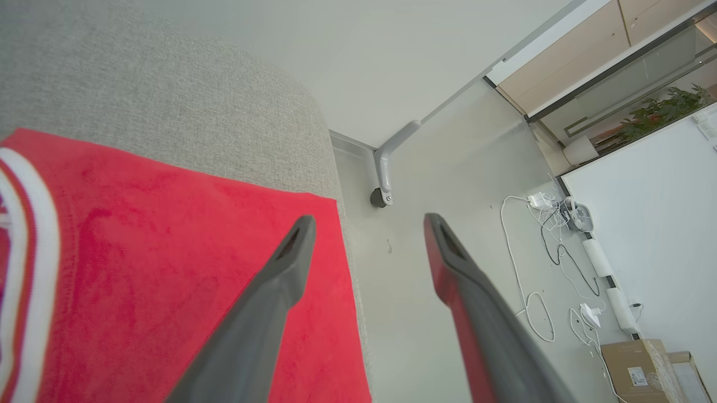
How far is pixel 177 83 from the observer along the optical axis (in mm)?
215

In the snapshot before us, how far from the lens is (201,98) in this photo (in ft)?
0.734

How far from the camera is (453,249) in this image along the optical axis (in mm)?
87

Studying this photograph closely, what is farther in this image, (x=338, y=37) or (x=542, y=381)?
(x=338, y=37)

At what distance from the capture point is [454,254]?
8.4 centimetres

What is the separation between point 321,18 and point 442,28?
0.273 metres

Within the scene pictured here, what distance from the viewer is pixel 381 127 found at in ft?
2.907

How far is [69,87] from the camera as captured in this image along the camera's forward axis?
0.162 m

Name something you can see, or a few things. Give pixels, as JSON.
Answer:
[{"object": "pale floor", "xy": [460, 184]}, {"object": "caster leg", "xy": [387, 178]}, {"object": "cardboard box", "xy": [645, 364]}]

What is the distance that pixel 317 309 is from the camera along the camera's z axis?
206mm

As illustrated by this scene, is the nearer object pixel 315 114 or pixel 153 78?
pixel 153 78

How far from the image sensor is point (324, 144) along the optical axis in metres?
0.313

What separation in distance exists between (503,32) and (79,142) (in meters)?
0.800

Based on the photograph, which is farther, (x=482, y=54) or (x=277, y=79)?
(x=482, y=54)

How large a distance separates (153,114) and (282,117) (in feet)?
0.378

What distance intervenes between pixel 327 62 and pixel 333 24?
0.089m

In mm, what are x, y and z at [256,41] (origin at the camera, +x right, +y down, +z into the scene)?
(-205, -319, 549)

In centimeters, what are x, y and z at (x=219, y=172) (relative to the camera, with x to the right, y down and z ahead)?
(-10.3, -2.1, 20.5)
